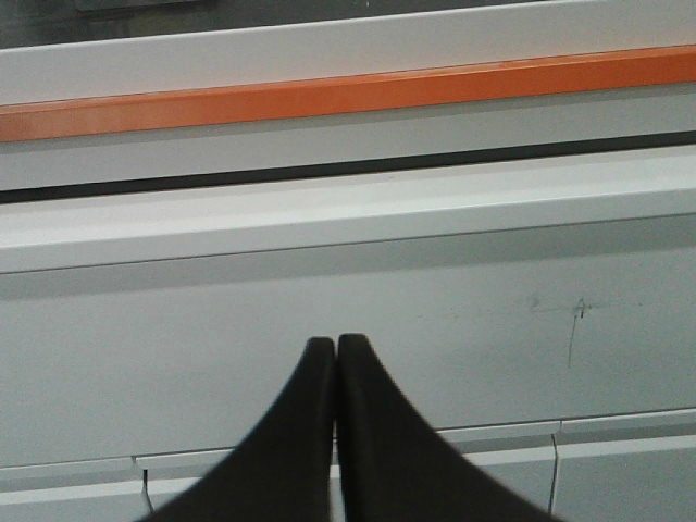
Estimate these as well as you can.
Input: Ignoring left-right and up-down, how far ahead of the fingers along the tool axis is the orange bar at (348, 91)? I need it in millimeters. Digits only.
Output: 269
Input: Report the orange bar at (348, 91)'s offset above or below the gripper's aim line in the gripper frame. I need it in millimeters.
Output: 30 up
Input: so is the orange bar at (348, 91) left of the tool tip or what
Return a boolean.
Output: false
